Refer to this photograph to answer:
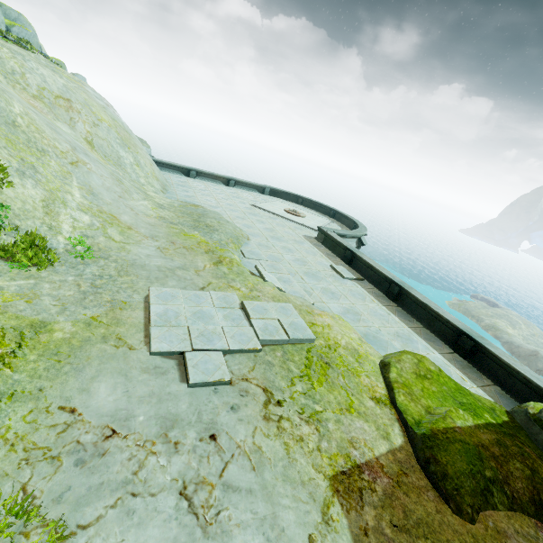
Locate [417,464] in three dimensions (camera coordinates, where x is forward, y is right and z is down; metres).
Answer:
(5.20, 2.61, 3.45)

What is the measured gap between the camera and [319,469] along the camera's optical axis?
4557 millimetres

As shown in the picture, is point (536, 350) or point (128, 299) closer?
point (128, 299)

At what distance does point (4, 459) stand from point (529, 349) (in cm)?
4985

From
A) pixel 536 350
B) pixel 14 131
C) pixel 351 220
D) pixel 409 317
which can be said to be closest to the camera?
pixel 14 131

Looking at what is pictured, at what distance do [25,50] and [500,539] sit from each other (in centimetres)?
2707

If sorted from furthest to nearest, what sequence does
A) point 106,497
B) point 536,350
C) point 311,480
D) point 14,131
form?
point 536,350
point 14,131
point 311,480
point 106,497

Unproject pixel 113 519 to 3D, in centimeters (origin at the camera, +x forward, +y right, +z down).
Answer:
(338, -189, 296)

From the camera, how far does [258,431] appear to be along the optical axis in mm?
4842

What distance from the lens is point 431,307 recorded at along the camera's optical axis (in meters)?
11.9

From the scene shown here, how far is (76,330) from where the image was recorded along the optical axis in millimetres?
5525

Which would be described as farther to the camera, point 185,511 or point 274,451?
point 274,451

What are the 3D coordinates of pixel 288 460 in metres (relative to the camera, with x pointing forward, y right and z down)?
(4.54, 0.27, 2.99)

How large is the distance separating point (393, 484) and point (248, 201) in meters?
21.9

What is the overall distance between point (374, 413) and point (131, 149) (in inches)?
761

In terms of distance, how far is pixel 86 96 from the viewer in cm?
1729

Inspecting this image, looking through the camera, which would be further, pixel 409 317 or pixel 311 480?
pixel 409 317

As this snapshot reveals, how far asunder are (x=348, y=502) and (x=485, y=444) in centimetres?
346

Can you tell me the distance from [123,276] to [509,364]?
39.4 ft

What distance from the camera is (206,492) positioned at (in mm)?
3814

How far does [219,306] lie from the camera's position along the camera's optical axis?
7.59 metres

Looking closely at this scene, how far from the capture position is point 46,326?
17.5 feet

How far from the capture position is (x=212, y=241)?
12063 millimetres
